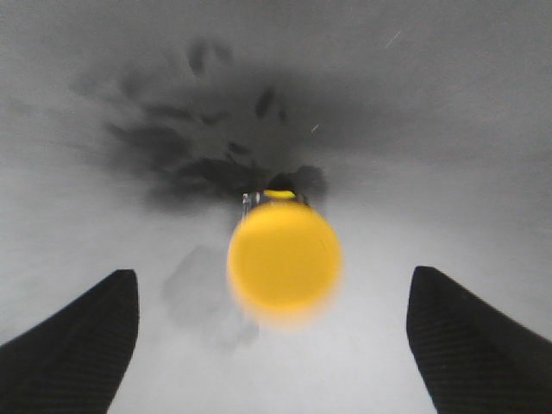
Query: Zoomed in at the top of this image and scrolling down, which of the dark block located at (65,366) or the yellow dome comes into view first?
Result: the yellow dome
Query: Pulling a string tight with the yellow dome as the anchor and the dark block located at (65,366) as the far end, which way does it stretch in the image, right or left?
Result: left
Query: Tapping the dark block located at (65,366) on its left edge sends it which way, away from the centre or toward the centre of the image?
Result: toward the centre
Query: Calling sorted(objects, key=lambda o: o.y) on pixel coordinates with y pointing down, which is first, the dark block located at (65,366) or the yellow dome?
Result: the yellow dome
